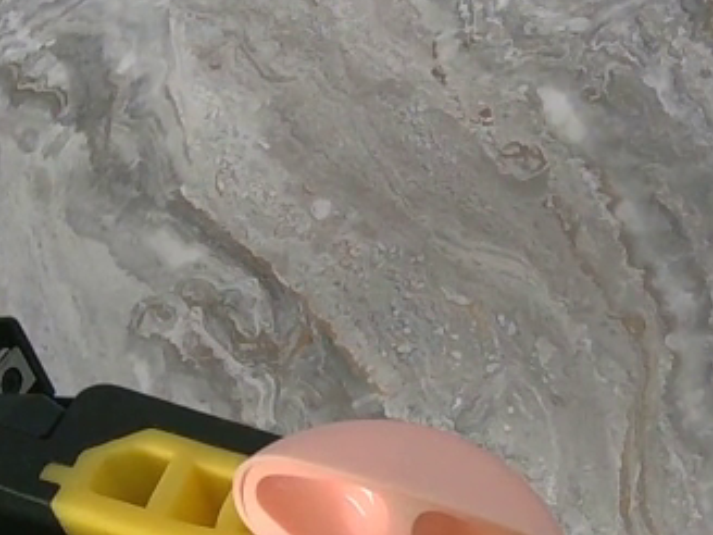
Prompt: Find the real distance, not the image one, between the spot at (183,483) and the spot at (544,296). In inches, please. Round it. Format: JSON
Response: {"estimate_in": 9}

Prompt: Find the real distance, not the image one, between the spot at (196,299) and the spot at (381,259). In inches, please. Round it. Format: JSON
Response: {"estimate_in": 4}

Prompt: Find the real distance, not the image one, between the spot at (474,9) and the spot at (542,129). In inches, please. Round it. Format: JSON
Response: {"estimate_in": 3}

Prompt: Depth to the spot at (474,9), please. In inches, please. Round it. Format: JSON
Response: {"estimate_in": 16}

